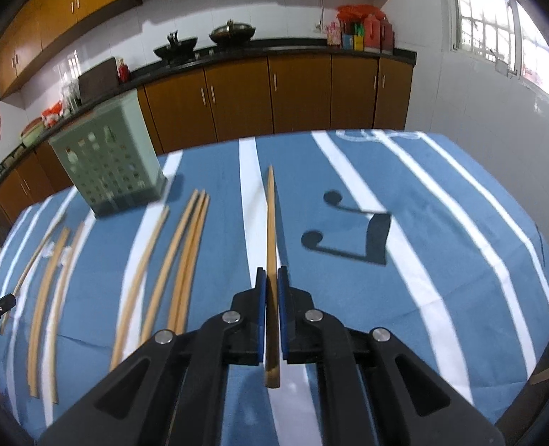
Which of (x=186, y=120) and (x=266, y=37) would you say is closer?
(x=186, y=120)

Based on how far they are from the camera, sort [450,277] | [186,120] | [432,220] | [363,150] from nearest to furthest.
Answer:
[450,277] < [432,220] < [363,150] < [186,120]

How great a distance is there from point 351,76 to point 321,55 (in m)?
0.262

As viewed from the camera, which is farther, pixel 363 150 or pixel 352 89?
pixel 352 89

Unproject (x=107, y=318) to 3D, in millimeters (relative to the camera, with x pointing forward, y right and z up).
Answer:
(148, -159, -92)

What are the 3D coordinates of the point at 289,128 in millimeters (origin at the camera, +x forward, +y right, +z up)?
(1389, 104, 641)

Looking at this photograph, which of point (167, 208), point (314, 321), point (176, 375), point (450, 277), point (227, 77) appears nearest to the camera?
point (176, 375)

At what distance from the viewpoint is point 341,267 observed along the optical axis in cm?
18.2

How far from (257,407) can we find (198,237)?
0.539 ft

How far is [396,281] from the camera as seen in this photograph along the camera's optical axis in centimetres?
16.6

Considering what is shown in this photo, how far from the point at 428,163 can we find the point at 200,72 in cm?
123.8

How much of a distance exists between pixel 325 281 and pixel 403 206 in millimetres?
145

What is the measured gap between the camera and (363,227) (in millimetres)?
212

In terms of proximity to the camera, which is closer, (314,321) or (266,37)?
(314,321)

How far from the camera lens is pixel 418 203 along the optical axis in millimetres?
233

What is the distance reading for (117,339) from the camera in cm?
13.6

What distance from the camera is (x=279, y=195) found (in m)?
0.255

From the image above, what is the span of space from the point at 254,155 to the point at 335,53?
4.222 ft

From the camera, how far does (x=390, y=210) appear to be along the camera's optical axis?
0.227 metres

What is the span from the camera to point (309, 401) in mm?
109

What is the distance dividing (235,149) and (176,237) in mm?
193

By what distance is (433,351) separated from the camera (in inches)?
4.54

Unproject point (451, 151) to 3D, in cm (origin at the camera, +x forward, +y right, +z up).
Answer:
(34.3, 39.0, 15.5)
